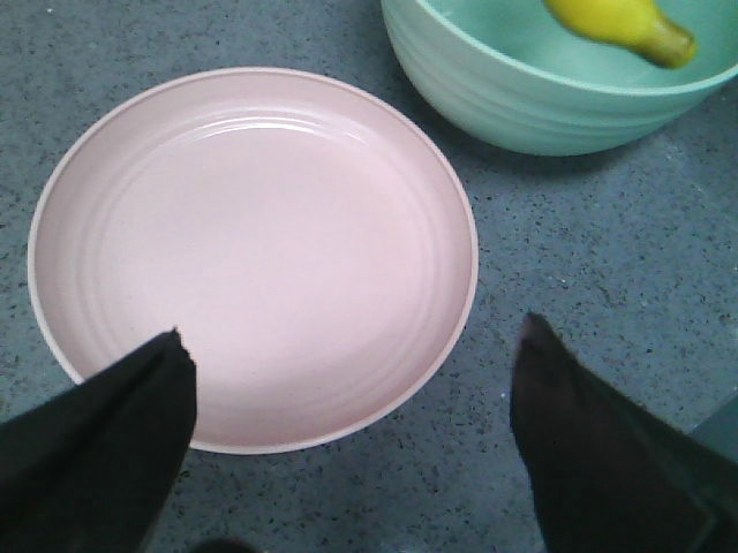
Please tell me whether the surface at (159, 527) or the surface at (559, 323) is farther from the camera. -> The surface at (559, 323).
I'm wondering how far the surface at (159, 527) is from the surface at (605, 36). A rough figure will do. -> Around 34 centimetres.
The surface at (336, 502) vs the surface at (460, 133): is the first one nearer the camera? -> Yes.
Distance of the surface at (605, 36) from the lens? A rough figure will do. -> Around 34 centimetres.
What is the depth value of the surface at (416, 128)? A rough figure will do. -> Around 30 centimetres.
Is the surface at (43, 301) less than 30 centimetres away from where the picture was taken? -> Yes.
